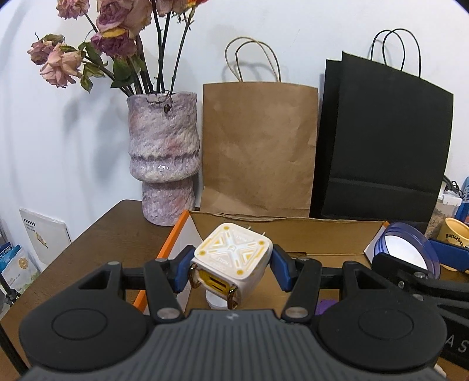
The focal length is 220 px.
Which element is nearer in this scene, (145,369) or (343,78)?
(145,369)

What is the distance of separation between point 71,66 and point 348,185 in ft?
1.57

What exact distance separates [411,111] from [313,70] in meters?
0.20

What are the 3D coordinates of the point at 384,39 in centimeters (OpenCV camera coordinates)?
(31.9, -33.0, 28.6)

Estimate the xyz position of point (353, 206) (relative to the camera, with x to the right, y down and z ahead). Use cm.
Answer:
(20.3, 1.7, 33.1)

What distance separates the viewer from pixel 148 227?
400 mm

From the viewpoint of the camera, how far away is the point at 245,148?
37.4cm

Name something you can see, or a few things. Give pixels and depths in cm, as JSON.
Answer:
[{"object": "black paper bag", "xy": [384, 140], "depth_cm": 28.4}, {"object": "brown table", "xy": [102, 234], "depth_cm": 36.3}, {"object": "lid", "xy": [405, 252], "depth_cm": 13.6}, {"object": "brown paper bag", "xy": [258, 146], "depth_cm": 36.7}, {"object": "open cardboard box", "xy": [293, 234], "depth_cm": 32.9}]

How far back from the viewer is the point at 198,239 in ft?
1.08

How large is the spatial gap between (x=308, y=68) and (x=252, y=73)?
110mm

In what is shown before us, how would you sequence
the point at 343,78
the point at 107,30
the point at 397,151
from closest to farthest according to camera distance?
the point at 107,30
the point at 343,78
the point at 397,151

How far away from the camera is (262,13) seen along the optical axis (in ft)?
1.04

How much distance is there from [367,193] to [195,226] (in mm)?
289

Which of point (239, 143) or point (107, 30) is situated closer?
point (107, 30)

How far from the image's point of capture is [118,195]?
541 mm

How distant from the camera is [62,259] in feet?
0.93

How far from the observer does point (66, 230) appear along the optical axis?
64.5 cm

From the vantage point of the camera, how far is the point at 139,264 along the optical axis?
0.31 m
